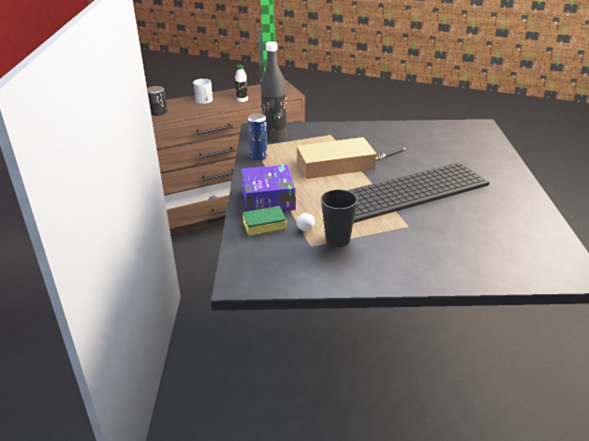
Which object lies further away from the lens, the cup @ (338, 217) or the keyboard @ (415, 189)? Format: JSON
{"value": "keyboard"}
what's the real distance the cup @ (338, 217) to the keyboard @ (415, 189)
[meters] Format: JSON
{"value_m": 0.33}
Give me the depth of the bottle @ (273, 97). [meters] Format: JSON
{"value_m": 1.70}
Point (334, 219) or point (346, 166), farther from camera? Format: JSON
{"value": "point (346, 166)"}
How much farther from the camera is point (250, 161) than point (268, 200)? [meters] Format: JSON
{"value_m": 0.25}
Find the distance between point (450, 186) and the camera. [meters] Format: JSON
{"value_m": 1.52}
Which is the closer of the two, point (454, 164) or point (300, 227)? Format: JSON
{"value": "point (300, 227)"}
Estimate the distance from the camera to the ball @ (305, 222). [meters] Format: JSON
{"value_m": 1.36}
